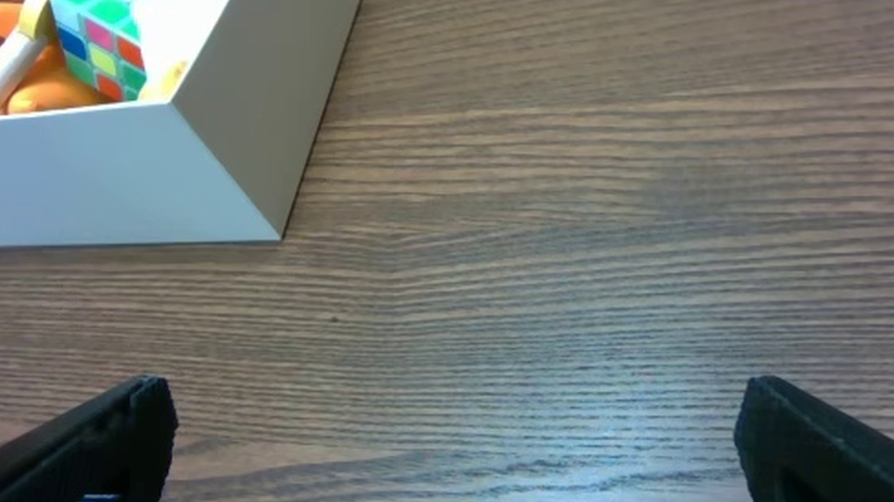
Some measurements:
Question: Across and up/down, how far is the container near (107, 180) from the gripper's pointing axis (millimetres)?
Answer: left: 145mm; down: 27mm

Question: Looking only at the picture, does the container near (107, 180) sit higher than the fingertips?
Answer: yes

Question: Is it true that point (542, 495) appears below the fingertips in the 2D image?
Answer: yes

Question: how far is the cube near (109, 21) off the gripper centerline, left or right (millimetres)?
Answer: left: 161mm

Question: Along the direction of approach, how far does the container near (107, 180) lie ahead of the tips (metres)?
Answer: approx. 0.157m

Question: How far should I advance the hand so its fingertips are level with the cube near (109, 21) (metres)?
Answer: approx. 0.214m

